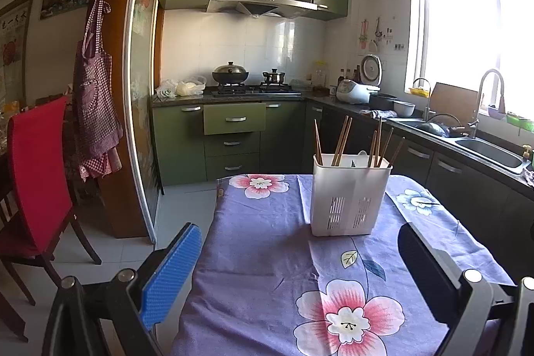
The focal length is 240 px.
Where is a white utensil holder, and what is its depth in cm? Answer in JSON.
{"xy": [347, 195], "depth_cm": 42.9}
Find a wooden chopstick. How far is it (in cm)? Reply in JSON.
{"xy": [369, 163], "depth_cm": 44.6}
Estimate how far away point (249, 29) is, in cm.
209.8
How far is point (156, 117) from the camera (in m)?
1.538
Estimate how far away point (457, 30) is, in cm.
126.5
